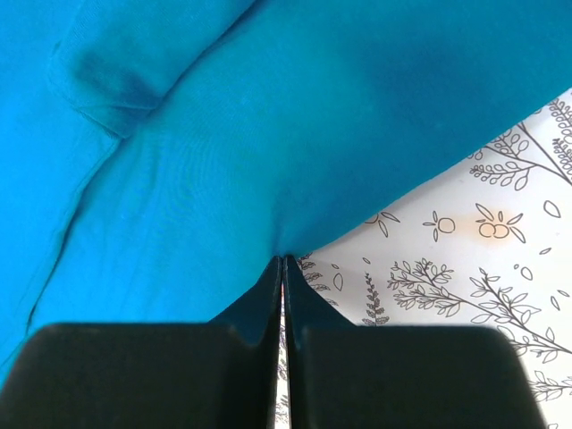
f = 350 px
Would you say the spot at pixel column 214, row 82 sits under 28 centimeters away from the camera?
yep
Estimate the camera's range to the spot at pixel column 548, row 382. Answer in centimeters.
Roughly 12.9 centimeters.
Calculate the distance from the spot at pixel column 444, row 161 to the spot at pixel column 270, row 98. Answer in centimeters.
My estimate is 6.1 centimeters.
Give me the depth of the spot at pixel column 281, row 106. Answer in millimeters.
120 millimeters.
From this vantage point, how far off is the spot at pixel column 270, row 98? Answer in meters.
0.120 meters or so.
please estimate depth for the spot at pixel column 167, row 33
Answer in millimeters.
Its depth is about 117 millimeters.
